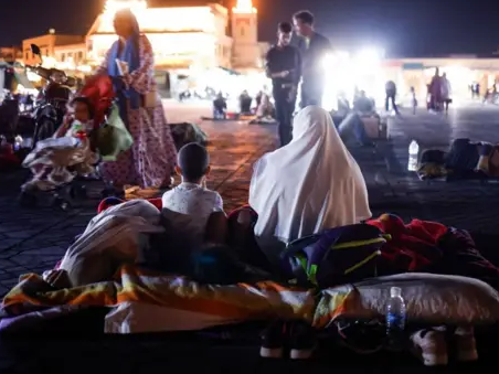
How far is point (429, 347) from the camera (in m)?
2.89
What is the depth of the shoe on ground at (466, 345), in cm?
292.8
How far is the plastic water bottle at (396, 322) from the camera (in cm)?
314.6
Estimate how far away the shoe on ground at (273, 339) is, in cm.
296.5
